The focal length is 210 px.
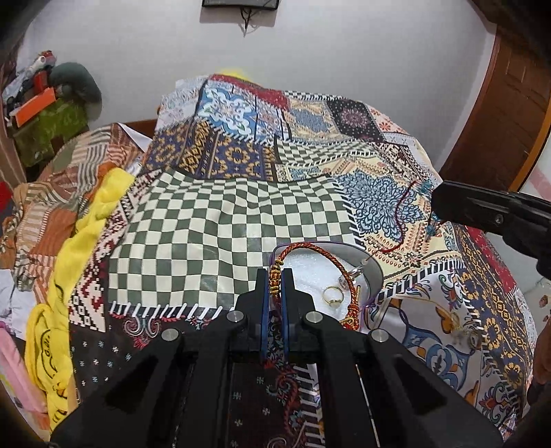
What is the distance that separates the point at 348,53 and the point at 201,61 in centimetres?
89.0

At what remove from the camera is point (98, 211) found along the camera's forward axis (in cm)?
24.1

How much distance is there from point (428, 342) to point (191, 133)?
0.413 metres

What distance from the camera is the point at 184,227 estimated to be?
191 millimetres

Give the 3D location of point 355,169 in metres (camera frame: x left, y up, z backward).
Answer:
(-0.125, 0.083, -0.310)

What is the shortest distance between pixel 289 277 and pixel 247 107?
412 millimetres

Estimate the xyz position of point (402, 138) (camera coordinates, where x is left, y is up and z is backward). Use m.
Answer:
(-0.405, 0.269, -0.553)

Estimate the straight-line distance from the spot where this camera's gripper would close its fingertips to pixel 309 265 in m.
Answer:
0.058

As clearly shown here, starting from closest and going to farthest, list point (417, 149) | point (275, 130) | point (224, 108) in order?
point (224, 108), point (275, 130), point (417, 149)

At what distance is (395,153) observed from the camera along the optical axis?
0.528m

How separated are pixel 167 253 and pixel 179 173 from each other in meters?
0.140

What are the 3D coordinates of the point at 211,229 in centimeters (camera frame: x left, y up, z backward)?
(6.4, -0.7, -20.2)

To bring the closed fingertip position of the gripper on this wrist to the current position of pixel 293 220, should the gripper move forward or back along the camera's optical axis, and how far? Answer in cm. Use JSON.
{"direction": "forward", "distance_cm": 10.0}

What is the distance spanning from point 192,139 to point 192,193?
131 mm

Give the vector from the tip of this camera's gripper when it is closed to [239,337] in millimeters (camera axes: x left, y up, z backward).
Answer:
(14, -9, 59)

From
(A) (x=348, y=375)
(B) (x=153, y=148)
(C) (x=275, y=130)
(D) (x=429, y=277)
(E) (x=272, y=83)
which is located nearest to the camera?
(A) (x=348, y=375)

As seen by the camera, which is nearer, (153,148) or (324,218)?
(324,218)

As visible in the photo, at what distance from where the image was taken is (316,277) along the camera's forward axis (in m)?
0.174

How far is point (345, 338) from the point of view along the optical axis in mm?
66

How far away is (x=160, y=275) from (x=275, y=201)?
0.149 m

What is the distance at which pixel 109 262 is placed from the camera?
16.0cm

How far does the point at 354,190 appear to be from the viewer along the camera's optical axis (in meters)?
0.269

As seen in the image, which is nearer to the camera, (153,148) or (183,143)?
(183,143)

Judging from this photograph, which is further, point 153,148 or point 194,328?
point 153,148

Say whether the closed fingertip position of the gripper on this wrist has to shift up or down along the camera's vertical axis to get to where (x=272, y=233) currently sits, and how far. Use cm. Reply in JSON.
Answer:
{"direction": "up", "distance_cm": 2.4}

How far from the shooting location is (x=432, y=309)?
0.468 feet

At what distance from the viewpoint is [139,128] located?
0.597 metres
